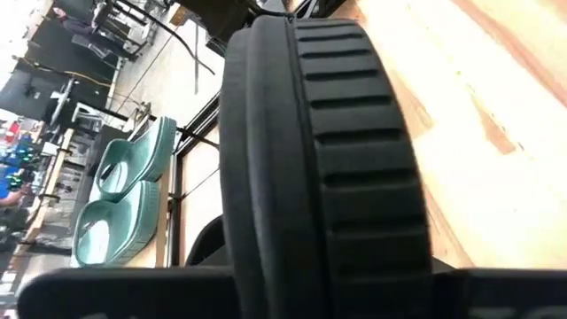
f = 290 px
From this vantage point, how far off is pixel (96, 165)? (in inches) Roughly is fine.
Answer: Along the camera's viewing axis, pixel (96, 165) is 123 inches out.
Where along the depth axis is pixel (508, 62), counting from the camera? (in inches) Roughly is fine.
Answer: Pixel (508, 62) appears at a camera distance of 11 inches.
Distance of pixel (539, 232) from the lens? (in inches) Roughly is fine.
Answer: The camera sees pixel (539, 232) at a depth of 9 inches.
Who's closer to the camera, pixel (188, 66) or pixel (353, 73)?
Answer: From the camera's viewpoint, the closer of pixel (188, 66) and pixel (353, 73) is pixel (353, 73).
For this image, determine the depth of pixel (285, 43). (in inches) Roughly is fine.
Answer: The depth of pixel (285, 43) is 3 inches.
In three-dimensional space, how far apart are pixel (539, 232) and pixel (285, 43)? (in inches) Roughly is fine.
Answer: The real-world distance between pixel (539, 232) and pixel (285, 43) is approximately 11 inches.
